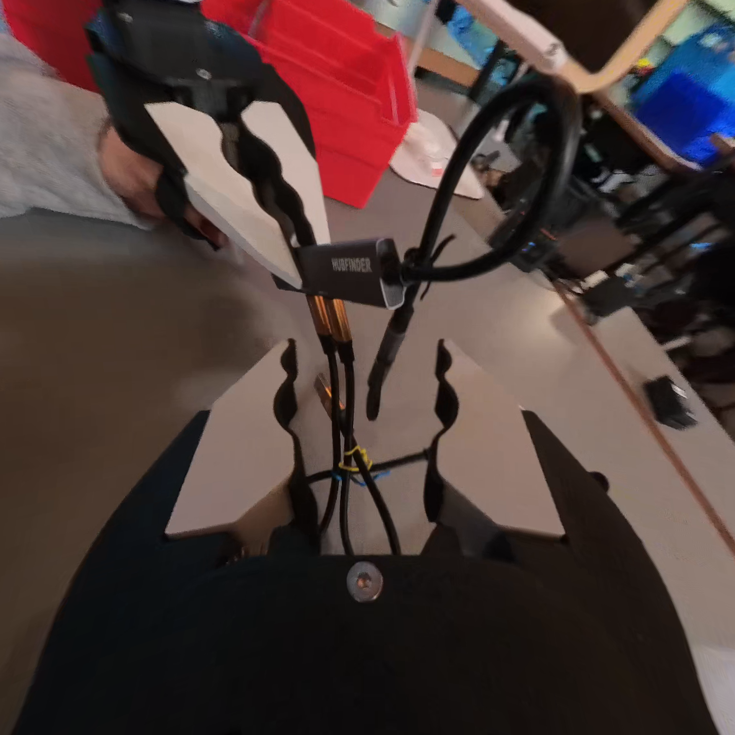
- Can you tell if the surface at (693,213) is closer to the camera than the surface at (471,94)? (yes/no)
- no
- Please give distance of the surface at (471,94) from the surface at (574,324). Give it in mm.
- 650 mm
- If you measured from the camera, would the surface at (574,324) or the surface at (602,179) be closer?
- the surface at (574,324)
